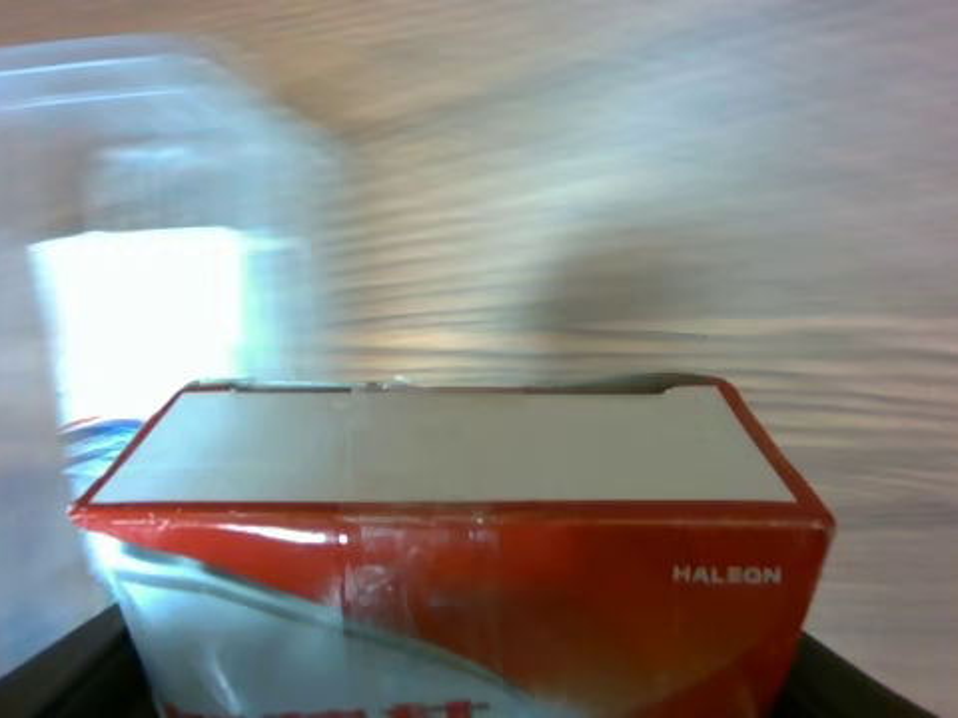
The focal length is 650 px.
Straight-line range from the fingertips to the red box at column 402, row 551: 4cm.
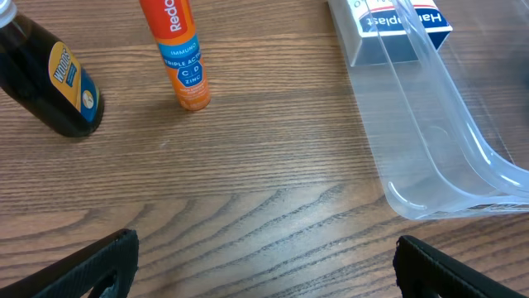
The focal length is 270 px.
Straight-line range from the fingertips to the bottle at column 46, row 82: 17cm.
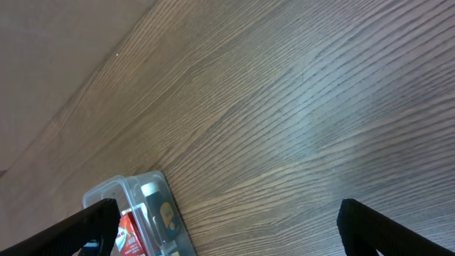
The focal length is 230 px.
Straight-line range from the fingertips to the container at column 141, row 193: 34cm.
